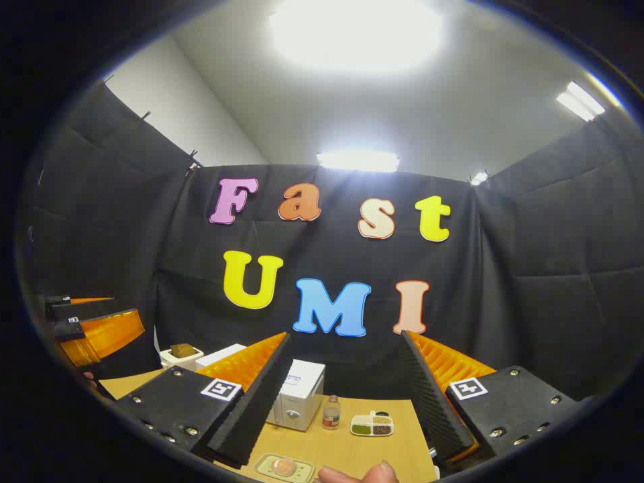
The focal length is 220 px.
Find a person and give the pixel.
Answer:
(358, 474)

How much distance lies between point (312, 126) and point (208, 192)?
6.638 ft

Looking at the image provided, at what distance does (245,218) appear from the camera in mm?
1178

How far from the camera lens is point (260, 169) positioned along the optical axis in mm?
1308

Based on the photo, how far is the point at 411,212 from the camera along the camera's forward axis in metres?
1.088

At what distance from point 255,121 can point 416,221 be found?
273.8 cm

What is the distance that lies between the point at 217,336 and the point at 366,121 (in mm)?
2907

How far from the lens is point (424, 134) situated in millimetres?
2288

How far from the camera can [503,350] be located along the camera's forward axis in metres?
0.517

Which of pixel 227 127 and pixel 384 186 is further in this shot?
pixel 227 127

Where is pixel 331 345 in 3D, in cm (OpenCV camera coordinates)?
(3.4, 53.8, 88.6)

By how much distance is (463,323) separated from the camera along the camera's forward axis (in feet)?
2.611

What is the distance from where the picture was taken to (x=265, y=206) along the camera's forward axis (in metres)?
1.188

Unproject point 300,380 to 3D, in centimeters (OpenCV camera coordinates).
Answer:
(-8.6, 51.2, 56.7)

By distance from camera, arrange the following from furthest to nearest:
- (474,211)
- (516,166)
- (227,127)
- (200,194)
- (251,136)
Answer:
(251,136) > (227,127) > (200,194) > (474,211) > (516,166)

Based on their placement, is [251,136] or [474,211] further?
[251,136]

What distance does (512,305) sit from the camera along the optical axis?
23.10 inches

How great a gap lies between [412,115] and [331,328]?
2653 millimetres
